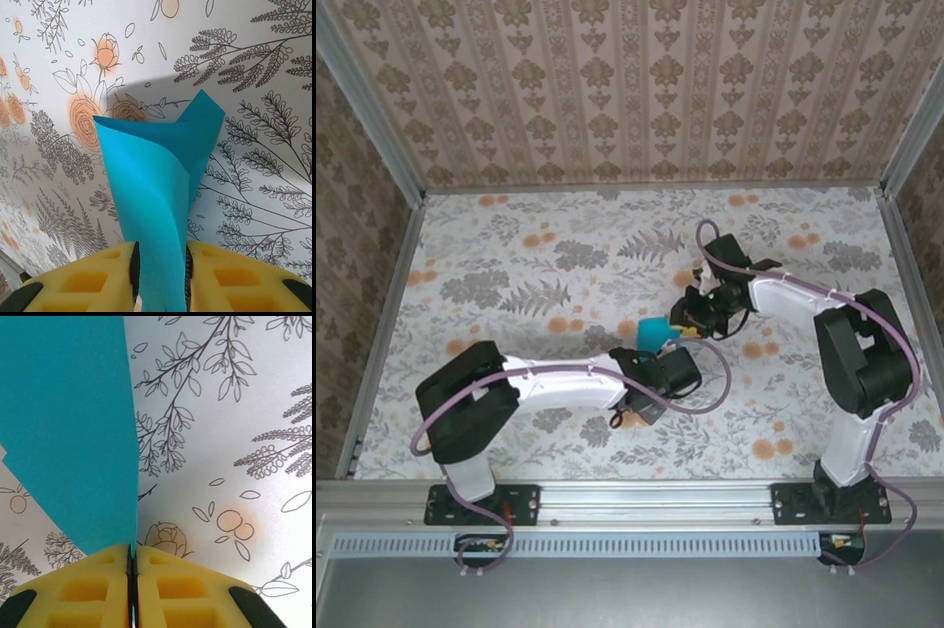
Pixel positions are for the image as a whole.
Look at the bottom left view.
(1) How far should the end effector advance along its axis to be level with the flat sheet located at [52, 390]? Reply in plain English.
Solution: Looking down the gripper's axis, the fingertips are behind the flat sheet located at [52, 390] by 0.037 metres.
(2) How far left or right should I steer the arm to line up with the flat sheet located at [52, 390]? Reply in plain English.
Solution: Compared with the fingertips, the flat sheet located at [52, 390] sits off to the side by 0.030 metres to the left.
